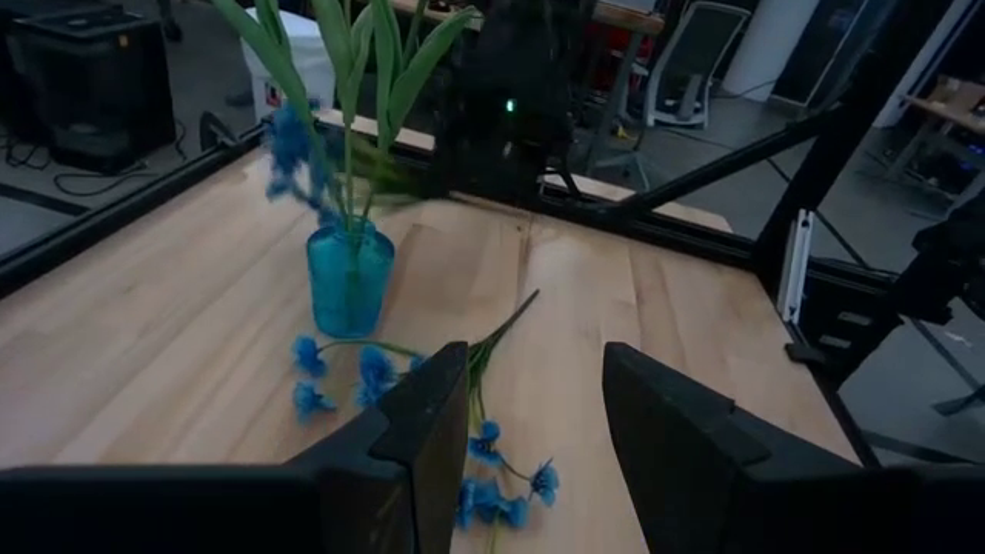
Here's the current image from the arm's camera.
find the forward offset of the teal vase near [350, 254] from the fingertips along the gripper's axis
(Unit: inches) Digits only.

11.0

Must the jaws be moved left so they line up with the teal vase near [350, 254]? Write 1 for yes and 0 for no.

1

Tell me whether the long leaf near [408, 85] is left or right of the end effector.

left

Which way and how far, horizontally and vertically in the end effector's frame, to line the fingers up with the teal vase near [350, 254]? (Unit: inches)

left by 5.0, then down by 2.3

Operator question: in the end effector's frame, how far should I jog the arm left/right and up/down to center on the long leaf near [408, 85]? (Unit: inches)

left by 2.5, then up by 2.5

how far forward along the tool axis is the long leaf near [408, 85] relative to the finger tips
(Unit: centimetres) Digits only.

22.0

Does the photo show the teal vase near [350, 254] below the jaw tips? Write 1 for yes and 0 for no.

0

